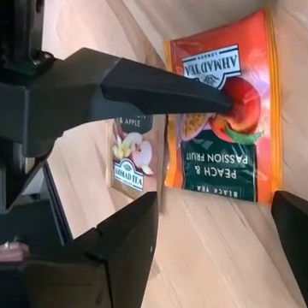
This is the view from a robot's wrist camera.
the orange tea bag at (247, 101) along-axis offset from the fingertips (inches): 0.8
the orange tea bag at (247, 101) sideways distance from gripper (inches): right 0.4
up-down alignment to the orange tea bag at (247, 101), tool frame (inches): up 1.4
